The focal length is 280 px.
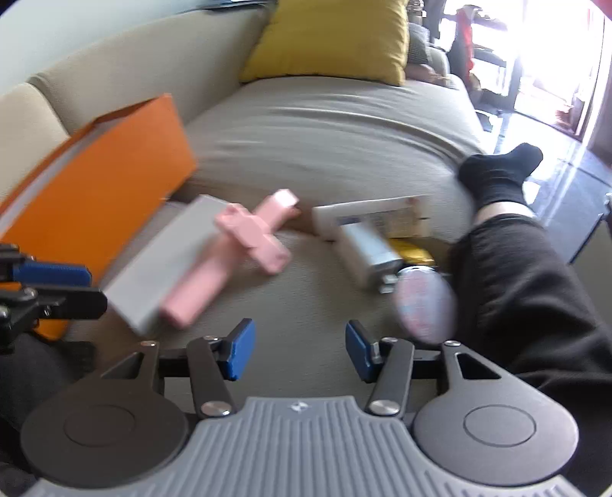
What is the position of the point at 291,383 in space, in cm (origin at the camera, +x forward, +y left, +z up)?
(17.4, 1.0, -8.1)

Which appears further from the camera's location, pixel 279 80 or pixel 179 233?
pixel 279 80

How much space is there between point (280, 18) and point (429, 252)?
712mm

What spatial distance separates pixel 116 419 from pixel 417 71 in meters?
0.945

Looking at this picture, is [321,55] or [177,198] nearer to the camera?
[177,198]

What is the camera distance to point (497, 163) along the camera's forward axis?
1.049ft

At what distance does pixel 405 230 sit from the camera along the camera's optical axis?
0.854 feet

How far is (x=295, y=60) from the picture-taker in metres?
0.554

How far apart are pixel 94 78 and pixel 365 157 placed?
0.545 meters

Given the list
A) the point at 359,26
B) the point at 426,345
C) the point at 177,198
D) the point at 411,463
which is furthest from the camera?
the point at 359,26

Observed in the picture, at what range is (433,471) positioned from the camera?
0.111 ft

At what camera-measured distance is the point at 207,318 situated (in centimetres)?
21.4

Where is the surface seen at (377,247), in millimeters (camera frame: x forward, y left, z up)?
(224, -56, 10)

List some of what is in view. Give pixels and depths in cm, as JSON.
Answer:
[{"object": "yellow cushion", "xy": [333, 38], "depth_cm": 52.6}, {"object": "pink stick", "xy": [230, 260], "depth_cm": 23.0}]

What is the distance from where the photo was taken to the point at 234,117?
1.419 ft

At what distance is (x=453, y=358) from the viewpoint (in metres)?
0.074

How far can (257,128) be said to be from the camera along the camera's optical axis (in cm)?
39.0

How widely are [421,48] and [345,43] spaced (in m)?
0.337
